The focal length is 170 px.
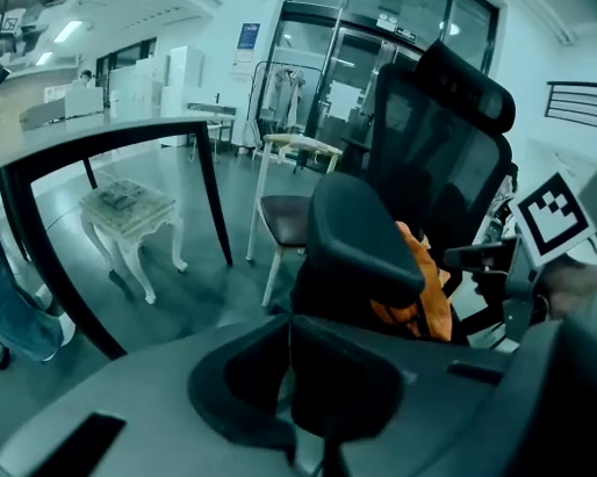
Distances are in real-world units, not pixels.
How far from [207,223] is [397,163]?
1163 millimetres

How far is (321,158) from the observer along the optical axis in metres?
2.872

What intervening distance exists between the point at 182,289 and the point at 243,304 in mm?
299

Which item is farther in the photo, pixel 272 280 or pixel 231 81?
pixel 231 81

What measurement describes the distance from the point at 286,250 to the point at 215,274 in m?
0.499

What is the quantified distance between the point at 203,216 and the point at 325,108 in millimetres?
2521

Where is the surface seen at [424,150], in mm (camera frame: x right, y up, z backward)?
(340, 231, -384)

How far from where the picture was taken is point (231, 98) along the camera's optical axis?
2187 millimetres

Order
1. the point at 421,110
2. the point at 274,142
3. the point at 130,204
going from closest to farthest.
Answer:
1. the point at 421,110
2. the point at 130,204
3. the point at 274,142

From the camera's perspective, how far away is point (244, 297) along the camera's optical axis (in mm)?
796

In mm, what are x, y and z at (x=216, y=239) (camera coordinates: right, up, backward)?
(-519, -10, -1043)

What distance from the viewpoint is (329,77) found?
208.0 centimetres

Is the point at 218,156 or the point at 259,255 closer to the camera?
the point at 259,255

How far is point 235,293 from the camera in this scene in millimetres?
801

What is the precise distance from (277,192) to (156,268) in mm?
1428

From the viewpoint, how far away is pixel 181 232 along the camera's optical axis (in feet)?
2.160

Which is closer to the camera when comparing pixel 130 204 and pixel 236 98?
pixel 130 204

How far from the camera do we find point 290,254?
110.7 cm

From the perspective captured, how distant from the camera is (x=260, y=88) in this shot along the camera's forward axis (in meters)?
2.224

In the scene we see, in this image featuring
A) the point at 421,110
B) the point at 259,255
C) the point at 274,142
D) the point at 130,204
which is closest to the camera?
the point at 421,110

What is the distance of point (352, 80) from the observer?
6.730 ft

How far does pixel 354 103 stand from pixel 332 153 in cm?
235.3

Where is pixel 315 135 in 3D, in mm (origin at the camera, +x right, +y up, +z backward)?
(298, 1718, -2646)
